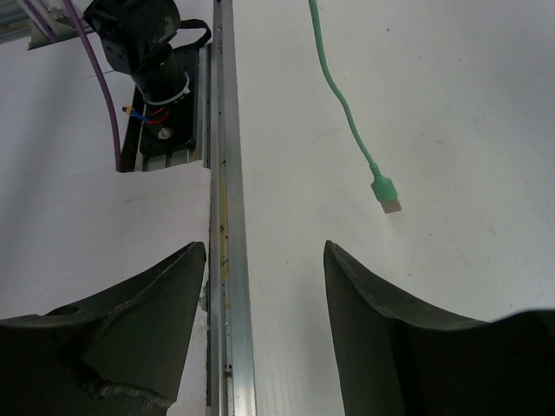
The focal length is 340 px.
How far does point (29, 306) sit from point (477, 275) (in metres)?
0.415

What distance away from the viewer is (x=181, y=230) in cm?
34.7

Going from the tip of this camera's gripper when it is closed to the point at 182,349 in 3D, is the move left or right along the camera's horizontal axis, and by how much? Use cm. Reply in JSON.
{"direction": "left", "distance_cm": 2.7}

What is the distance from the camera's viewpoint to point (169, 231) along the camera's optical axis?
1.144 feet

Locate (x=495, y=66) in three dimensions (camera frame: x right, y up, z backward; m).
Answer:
(0.239, 0.161, -0.369)

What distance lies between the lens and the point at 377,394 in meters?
0.074

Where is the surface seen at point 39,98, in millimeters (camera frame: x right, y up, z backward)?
(-388, 187, -546)

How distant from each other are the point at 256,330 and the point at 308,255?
0.256ft

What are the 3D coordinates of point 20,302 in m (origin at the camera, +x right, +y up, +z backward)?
(-0.264, -0.091, -0.344)

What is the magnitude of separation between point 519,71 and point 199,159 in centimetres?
36.3

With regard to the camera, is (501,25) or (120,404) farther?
(501,25)

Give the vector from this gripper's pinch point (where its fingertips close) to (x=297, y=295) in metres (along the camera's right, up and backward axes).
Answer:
(0.023, -0.053, -0.137)

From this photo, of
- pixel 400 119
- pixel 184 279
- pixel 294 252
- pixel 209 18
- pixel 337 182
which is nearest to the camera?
pixel 184 279

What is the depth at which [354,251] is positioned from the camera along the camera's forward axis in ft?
0.968

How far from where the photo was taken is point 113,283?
33.1cm

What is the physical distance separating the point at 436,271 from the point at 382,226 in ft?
0.189

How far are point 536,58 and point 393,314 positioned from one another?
0.427 metres

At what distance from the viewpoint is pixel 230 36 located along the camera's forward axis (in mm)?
522

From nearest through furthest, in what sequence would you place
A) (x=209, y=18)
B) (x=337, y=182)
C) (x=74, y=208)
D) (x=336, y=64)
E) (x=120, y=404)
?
1. (x=120, y=404)
2. (x=337, y=182)
3. (x=74, y=208)
4. (x=336, y=64)
5. (x=209, y=18)

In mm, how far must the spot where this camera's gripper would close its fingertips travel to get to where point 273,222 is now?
179

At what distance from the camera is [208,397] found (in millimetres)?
261

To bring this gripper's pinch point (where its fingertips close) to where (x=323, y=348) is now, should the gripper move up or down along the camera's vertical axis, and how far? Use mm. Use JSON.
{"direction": "down", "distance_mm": 88}

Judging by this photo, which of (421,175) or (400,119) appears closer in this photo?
(421,175)

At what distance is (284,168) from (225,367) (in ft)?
0.654

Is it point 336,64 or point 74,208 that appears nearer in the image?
point 74,208

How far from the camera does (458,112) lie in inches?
13.69

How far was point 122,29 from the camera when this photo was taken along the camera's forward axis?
0.338 metres
